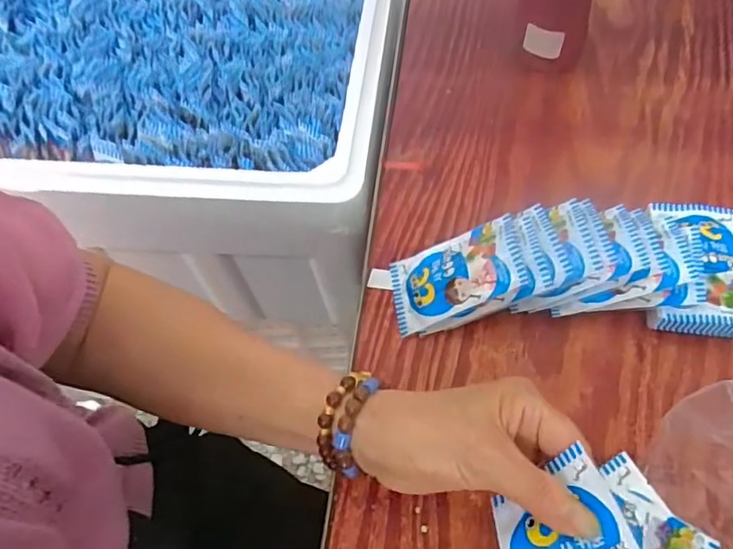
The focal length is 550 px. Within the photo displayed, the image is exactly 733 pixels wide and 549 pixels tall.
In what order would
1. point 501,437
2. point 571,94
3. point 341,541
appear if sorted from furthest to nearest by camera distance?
point 571,94 > point 341,541 > point 501,437

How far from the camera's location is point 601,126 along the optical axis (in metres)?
0.491

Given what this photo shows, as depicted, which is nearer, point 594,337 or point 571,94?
point 594,337

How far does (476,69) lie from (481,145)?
0.111 meters

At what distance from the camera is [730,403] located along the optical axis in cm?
25.9

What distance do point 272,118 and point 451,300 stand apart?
276 mm

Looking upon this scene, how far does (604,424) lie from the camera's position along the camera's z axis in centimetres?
34.7

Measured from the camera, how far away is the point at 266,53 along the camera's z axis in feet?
1.994

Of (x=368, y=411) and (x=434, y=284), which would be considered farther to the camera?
(x=434, y=284)

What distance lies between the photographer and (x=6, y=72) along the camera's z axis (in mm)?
626

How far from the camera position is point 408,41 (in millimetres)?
599

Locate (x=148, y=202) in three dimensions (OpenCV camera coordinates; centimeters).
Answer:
(-17.9, -5.8, 50.0)

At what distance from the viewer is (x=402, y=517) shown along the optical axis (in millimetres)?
336

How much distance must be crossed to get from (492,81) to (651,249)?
25.1 centimetres

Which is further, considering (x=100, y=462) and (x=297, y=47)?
(x=297, y=47)

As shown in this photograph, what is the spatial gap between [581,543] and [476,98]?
41.8 centimetres

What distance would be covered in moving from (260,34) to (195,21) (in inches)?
2.96

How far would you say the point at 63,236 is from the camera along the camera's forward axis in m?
0.333

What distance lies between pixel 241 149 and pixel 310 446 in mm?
305

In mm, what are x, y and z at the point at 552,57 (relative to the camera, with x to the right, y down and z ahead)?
(182, -207, 521)

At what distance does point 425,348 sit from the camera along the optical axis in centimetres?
39.9

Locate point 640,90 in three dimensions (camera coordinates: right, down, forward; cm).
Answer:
(26.9, -17.9, 51.4)

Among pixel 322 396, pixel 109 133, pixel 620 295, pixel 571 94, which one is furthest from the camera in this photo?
pixel 109 133
